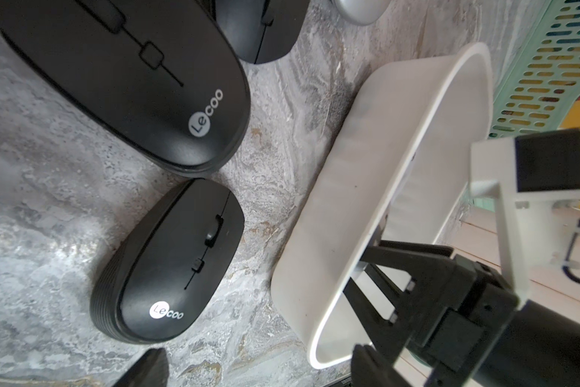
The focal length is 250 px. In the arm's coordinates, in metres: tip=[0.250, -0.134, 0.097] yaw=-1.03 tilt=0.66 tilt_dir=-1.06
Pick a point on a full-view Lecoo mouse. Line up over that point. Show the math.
Full-view Lecoo mouse: pixel (165, 270)
Spot straight below the gripper: (196, 274)
Error right in the picture ~ -0.014 m
Error up in the picture ~ 0.008 m
Picture right, in the arm's axes = (cos(yaw), sin(yaw)) = (cos(-1.03), sin(-1.03)) = (0.515, -0.857)
Picture up, in the arm's axes = (-sin(yaw), cos(yaw)) = (0.857, 0.515)
Move = error right * picture right + error up * picture up = -0.014 * (0.515, -0.857) + 0.008 * (0.857, 0.515) = (0.000, 0.016) m
Goal = tip + move = (0.250, -0.134) + (0.000, 0.016) = (0.250, -0.118) m
Distance to move = sqrt(0.000**2 + 0.016**2) = 0.016 m
Lined up before the move (within 0.02 m)? 0.016 < 0.02, so yes
